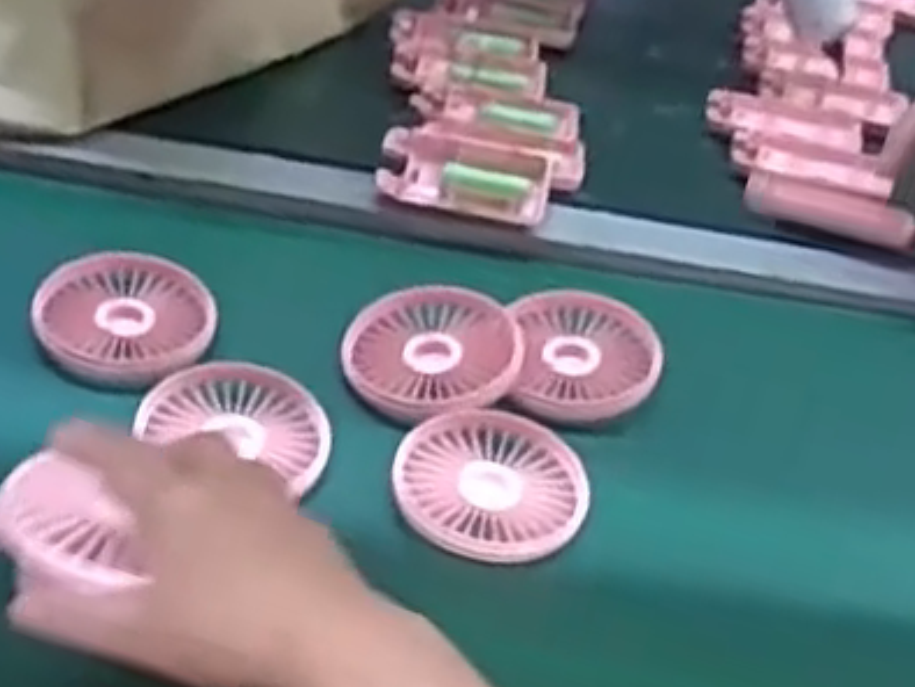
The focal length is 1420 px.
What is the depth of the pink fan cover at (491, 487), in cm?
65.7
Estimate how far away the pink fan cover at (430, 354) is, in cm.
72.1
